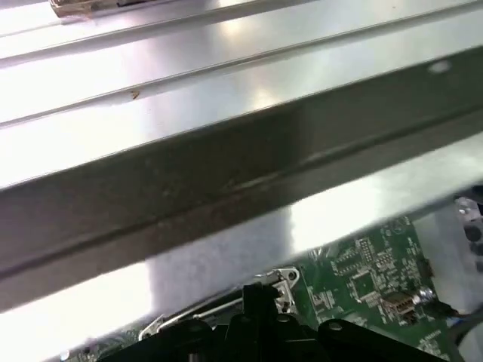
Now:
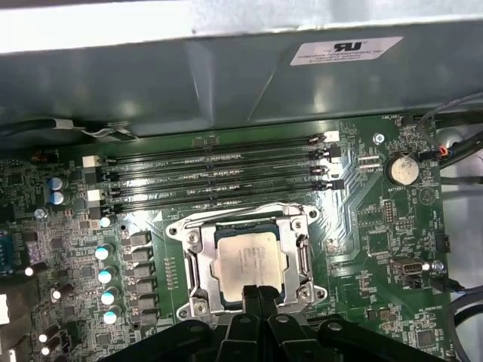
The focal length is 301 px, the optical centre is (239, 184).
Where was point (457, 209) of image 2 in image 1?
[428, 227]
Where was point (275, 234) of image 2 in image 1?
hidden
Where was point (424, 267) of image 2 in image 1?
[415, 301]
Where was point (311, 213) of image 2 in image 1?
[290, 275]
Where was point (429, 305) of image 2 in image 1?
[428, 333]
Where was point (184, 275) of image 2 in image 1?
out of view
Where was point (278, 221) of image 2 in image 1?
hidden
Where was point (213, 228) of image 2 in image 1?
hidden
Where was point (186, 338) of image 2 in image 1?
on the gripper
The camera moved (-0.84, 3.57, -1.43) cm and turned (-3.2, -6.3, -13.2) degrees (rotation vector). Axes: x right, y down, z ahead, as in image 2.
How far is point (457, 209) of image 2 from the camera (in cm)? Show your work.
Same point in image 1: (428, 227)
Lens distortion: small
Without the rotation = (428, 227) rotated by (3.2, 6.3, 13.2) degrees = (461, 261)
Parallax in y = 261 - 209 = 52 px
Pixels from centre = 261 - 184 = 77 px
Depth = (focal length * move down - pixels from centre * move ahead) / parallax = (301 * 3.57 - 77 * (-1.43)) / 52 = (1074.57 - (-110.11)) / 52 = 1184.68 / 52 = 22.8 cm
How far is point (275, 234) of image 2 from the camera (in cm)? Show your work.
Same point in image 1: hidden, so can't triangulate
Depth: about 19.6 cm
